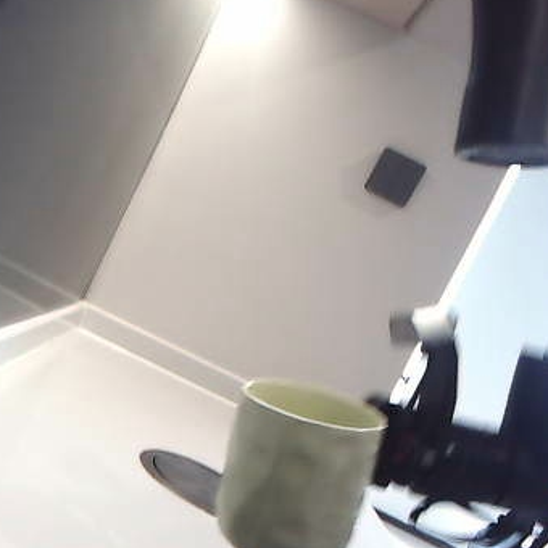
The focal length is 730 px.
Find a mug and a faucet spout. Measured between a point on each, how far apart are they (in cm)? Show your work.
Mug: at (294, 474), depth ≈ 40.7 cm
Faucet spout: at (519, 55), depth ≈ 15.5 cm
Offset across the image ≈ 14.9 cm
Depth offset = 40.7 - 15.5 = 25.2 cm
Distance = √(offset across the image² + depth offset²) = √(14.9² + 25.2²) = 29.3 cm
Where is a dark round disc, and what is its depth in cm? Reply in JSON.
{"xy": [181, 474], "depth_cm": 84.8}
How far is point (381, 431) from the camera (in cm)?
41.7
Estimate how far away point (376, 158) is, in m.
1.308
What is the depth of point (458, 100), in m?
1.286
